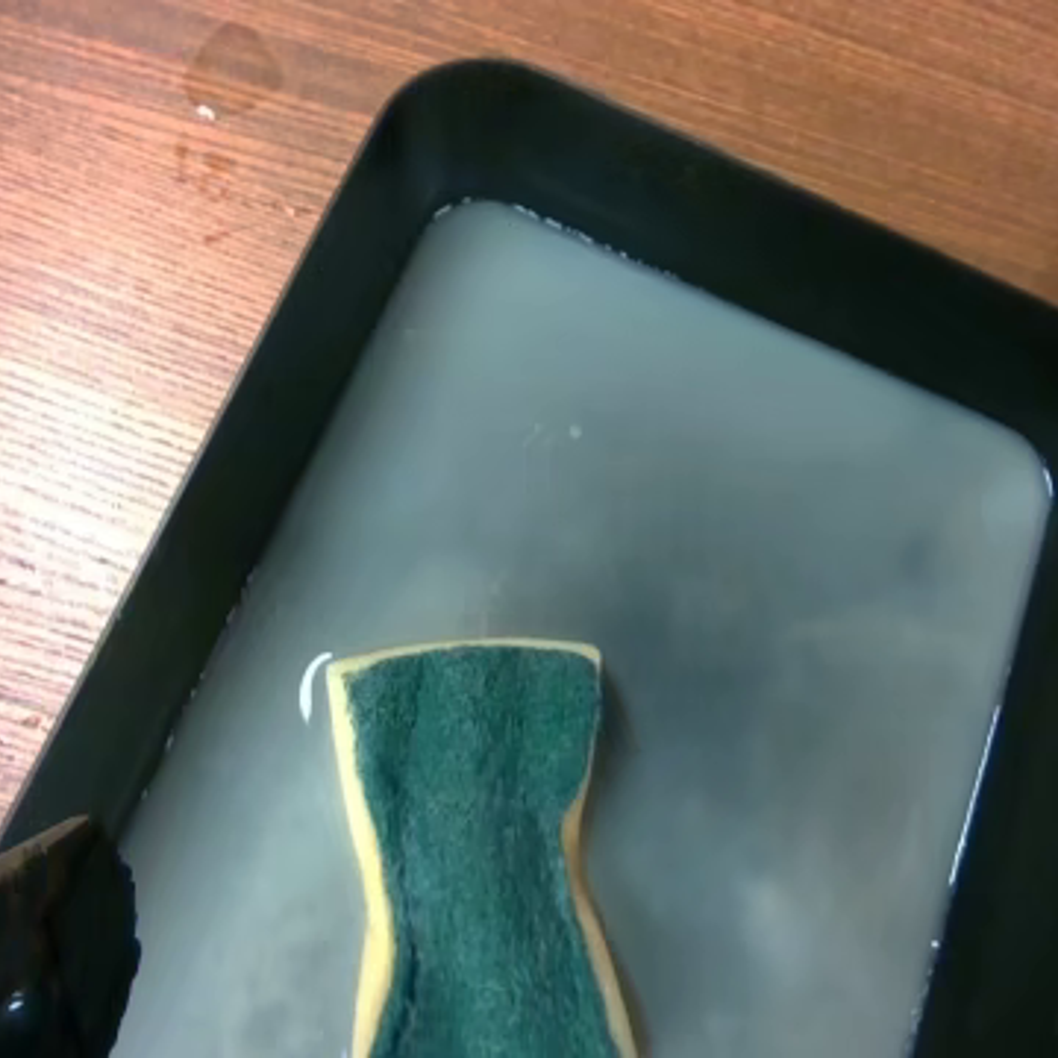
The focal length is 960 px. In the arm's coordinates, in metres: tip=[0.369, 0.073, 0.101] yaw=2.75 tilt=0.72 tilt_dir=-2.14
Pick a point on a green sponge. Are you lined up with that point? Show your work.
Green sponge: at (474, 853)
Going straight down, the gripper lands at: (530, 824)
Error right in the image ≈ -0.010 m
Error up in the image ≈ -0.005 m
Image right, in the arm's axes = (cos(yaw), sin(yaw)) = (cos(2.75), sin(2.75)) = (-0.924, 0.382)
Image up, in the arm's axes = (-sin(yaw), cos(yaw)) = (-0.382, -0.924)
Move = error right × image right + error up × image up = -0.010 × (-0.924, 0.382) + (-0.005) × (-0.382, -0.924) = (0.011, 0.001) m
Target = tip + move = (0.369, 0.073) + (0.011, 0.001) = (0.380, 0.074) m
Length of the move = √(0.011² + 0.001²) = 0.011 m
Lined up (within 0.02 m)? 0.011 < 0.02, so yes
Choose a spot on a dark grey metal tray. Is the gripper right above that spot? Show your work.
Dark grey metal tray: at (783, 265)
Going straight down, the gripper lands at: (530, 824)
Error right in the image ≈ 0.055 m
Error up in the image ≈ 0.123 m
Image right, in the arm's axes = (cos(yaw), sin(yaw)) = (cos(2.75), sin(2.75)) = (-0.924, 0.382)
Image up, in the arm's axes = (-sin(yaw), cos(yaw)) = (-0.382, -0.924)
Move = error right × image right + error up × image up = 0.055 × (-0.924, 0.382) + 0.123 × (-0.382, -0.924) = (-0.098, -0.093) m
Target = tip + move = (0.369, 0.073) + (-0.098, -0.093) = (0.271, -0.020) m
Length of the move = √((-0.098)² + (-0.093)²) = 0.135 m
Lined up (within 0.02 m)? 0.135 ≥ 0.02, so no
